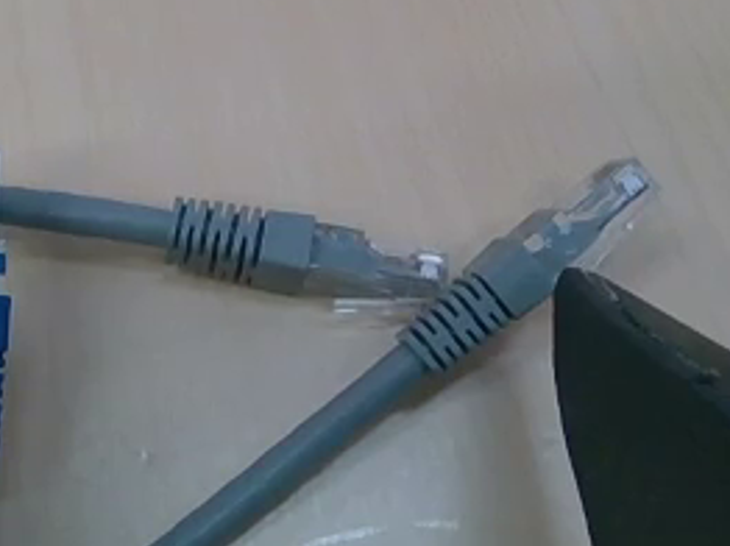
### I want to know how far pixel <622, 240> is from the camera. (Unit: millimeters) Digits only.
181

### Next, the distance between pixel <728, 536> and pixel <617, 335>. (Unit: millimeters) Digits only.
32

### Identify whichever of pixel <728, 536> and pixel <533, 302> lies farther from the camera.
pixel <533, 302>

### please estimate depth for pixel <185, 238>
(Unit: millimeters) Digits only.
166

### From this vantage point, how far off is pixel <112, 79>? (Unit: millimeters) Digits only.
182

